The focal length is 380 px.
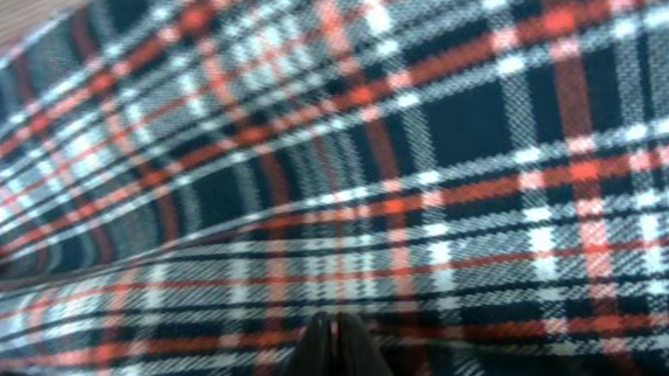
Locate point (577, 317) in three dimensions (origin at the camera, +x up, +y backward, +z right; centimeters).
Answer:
(-3.3, -9.4, 6.2)

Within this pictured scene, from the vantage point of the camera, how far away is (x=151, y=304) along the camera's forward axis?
0.426ft

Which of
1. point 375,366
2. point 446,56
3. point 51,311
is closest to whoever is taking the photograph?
point 375,366

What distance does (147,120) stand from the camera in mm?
132

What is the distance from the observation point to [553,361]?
0.319 feet

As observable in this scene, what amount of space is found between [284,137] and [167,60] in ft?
0.146

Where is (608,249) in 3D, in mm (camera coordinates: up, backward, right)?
(-15, -89, 67)

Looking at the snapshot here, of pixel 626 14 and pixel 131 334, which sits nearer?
pixel 626 14

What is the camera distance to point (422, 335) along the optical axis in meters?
0.111

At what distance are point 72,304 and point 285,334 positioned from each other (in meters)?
0.083

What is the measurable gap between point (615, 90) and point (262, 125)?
9.4 cm

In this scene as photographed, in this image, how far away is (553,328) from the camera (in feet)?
0.318

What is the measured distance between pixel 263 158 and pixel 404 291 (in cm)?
6.2

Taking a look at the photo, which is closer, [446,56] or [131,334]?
[446,56]

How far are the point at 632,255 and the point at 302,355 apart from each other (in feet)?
0.263

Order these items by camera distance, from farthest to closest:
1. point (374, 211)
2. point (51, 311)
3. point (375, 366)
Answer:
point (51, 311) → point (374, 211) → point (375, 366)

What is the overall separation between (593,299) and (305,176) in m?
0.087

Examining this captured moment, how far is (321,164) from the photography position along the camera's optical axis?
0.118m

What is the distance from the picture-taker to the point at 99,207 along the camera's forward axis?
158mm

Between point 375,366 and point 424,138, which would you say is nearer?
point 375,366

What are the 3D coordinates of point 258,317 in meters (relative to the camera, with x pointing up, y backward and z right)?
(-0.042, -0.123, -0.025)

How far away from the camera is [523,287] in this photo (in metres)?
0.099

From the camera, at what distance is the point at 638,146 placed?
3.31 inches
